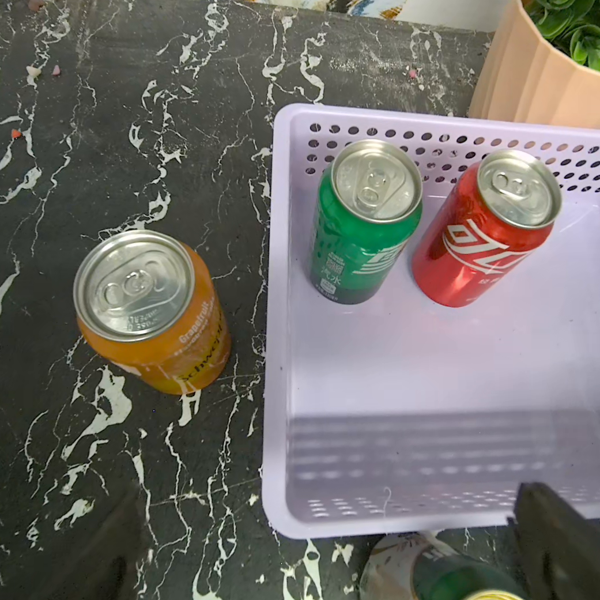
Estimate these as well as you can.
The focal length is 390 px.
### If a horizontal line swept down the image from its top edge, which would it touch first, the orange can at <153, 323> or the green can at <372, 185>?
the green can

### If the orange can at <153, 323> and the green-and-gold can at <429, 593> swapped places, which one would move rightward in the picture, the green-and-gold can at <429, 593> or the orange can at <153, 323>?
the orange can

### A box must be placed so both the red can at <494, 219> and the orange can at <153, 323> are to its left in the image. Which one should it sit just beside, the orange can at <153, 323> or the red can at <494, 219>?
the red can

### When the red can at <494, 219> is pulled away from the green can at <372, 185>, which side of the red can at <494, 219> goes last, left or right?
left

